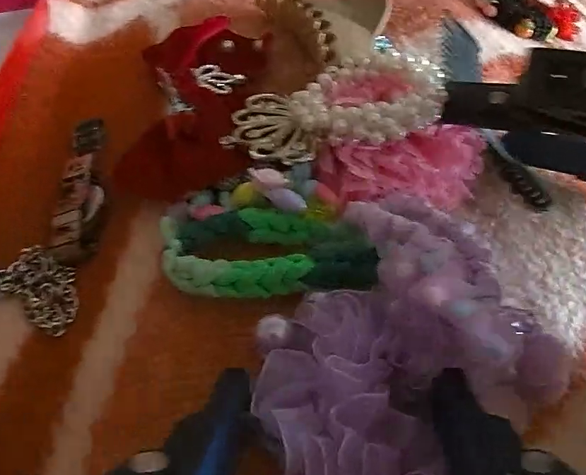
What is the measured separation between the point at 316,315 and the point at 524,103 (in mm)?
84

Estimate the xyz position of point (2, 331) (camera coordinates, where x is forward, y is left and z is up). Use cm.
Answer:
(14.4, 11.8, -3.5)

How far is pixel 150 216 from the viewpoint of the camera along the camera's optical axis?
174 millimetres

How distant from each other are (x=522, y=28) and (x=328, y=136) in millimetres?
247

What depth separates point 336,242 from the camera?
0.14 m

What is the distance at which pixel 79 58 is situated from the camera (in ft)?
0.77

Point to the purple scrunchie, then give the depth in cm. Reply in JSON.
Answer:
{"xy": [355, 410], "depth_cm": 9.2}

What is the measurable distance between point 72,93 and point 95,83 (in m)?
0.01

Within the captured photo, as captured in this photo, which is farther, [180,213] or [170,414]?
[180,213]

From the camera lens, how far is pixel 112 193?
0.18 m

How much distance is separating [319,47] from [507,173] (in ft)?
0.35

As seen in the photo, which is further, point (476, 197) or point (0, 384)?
point (476, 197)

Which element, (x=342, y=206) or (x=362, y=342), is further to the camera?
(x=342, y=206)

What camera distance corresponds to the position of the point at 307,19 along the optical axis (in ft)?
0.70

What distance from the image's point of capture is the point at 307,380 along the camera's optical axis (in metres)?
0.10

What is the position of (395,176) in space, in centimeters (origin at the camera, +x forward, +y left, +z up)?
(15.4, -3.7, 2.2)

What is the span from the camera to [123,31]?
0.834ft

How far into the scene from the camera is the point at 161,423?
12.2 cm
